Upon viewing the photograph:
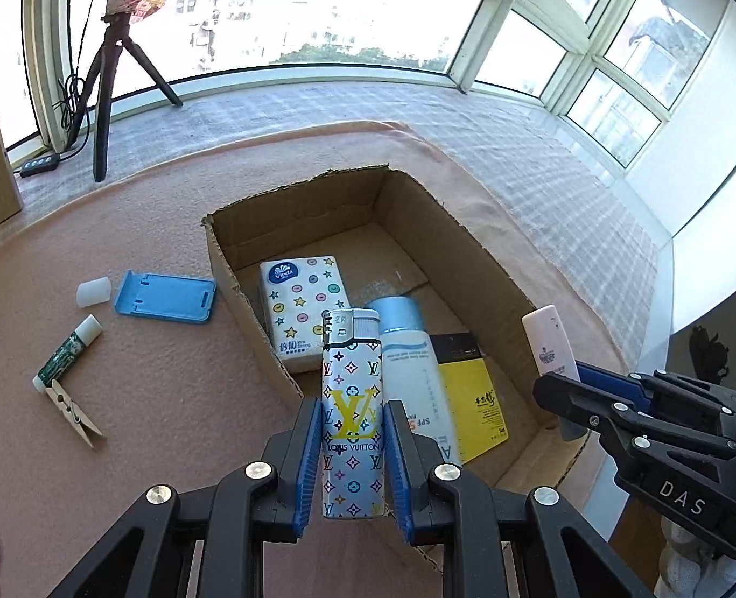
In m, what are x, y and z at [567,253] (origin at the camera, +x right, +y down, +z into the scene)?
(0.295, -0.070, 0.423)

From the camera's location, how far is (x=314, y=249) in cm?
27.0

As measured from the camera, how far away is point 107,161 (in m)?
0.28

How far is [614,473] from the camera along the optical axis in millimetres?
240

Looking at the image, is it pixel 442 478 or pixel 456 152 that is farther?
pixel 456 152

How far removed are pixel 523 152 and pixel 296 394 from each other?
686mm

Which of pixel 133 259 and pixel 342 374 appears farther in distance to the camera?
pixel 133 259

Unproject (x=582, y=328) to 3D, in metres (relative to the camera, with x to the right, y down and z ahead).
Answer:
(0.256, 0.030, 0.335)

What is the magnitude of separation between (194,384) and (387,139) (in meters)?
0.40

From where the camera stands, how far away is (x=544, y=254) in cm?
39.2

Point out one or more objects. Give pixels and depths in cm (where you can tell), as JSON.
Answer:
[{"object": "green lip balm", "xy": [68, 352], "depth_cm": 15.5}, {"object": "white cap", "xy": [93, 293], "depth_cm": 18.8}, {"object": "blue phone stand", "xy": [165, 298], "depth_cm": 21.0}, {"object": "clothespin", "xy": [74, 419]}, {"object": "patterned lighter", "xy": [352, 416], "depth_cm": 11.3}, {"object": "open cardboard box", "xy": [243, 287]}]

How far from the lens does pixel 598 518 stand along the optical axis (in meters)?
0.21

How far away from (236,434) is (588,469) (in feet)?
1.02

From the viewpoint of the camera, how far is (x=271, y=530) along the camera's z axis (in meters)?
0.06

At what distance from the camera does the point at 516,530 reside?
0.200ft

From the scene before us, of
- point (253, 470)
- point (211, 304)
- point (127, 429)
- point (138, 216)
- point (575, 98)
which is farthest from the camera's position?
point (575, 98)

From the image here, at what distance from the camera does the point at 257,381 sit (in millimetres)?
204

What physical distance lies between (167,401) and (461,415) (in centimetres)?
20.1
